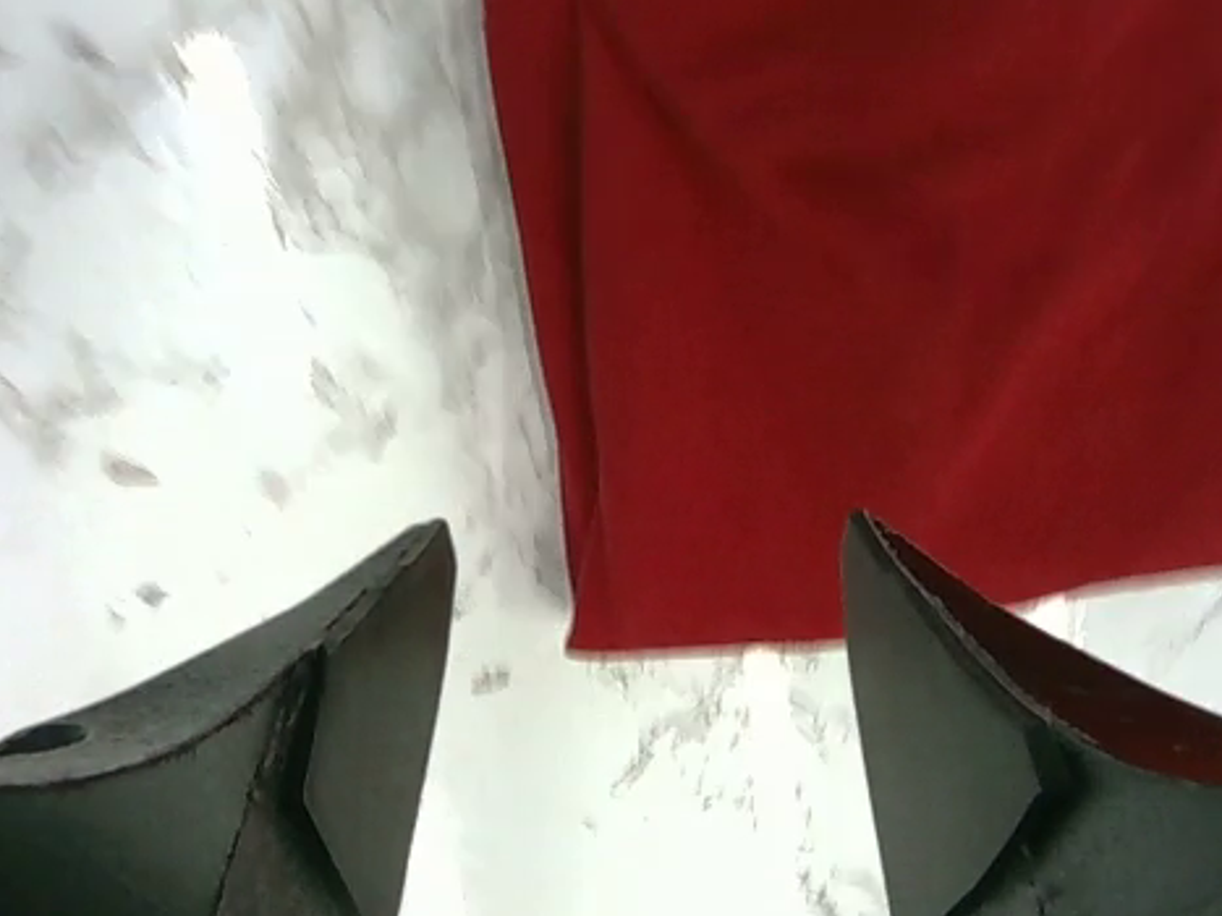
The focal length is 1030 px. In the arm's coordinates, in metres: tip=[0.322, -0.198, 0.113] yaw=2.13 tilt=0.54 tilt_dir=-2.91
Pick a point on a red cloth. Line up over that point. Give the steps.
Red cloth: at (919, 95)
Spot straight below the gripper: (569, 356)
Gap right in the image ≈ 0.071 m
Gap up in the image ≈ 0.057 m
Image right, in the arm's axes = (cos(yaw), sin(yaw)) = (cos(2.13), sin(2.13)) = (-0.531, 0.848)
Image up, in the arm's axes = (-sin(yaw), cos(yaw)) = (-0.848, -0.531)
Move = gap right * image right + gap up * image up = 0.071 * (-0.531, 0.848) + 0.057 * (-0.848, -0.531) = (-0.086, 0.030) m
Target = tip + move = (0.322, -0.198) + (-0.086, 0.030) = (0.236, -0.168) m
Distance to move = sqrt((-0.086)^2 + 0.030^2) = 0.091 m
Lined up already (within 0.02 m)? 0.091 >= 0.02, so no
